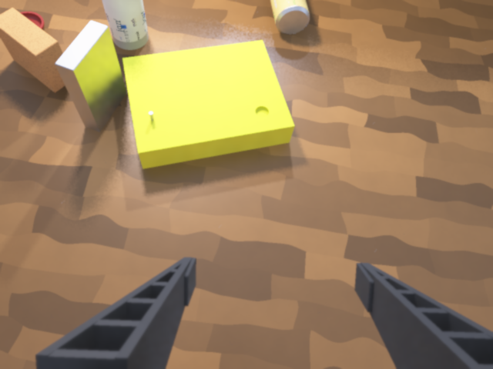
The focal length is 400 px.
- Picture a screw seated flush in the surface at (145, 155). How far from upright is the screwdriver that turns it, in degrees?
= 88
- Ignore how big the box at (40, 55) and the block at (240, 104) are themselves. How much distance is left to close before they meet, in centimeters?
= 7
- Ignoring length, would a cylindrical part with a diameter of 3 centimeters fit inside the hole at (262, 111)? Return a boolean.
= false
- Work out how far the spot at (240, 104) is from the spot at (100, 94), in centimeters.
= 17
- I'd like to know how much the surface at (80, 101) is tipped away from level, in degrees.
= 90
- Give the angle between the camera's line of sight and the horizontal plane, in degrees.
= 63
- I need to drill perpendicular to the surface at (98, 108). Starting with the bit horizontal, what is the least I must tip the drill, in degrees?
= 0
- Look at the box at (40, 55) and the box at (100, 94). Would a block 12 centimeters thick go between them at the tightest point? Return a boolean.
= false
